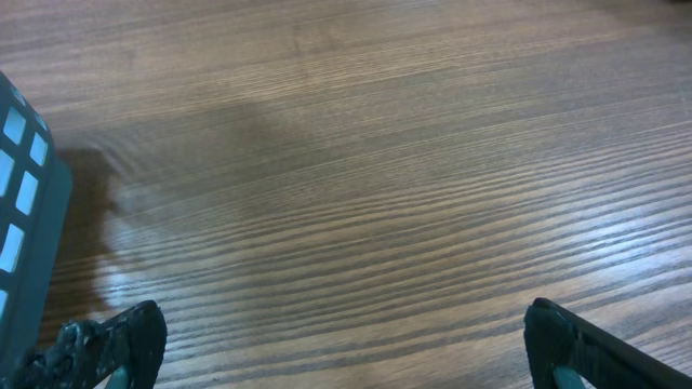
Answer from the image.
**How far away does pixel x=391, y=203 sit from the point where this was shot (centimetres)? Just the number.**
27.3

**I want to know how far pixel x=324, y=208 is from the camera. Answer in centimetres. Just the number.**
26.9

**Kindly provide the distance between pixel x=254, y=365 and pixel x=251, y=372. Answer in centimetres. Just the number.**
0.4

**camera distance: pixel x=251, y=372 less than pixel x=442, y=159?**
yes

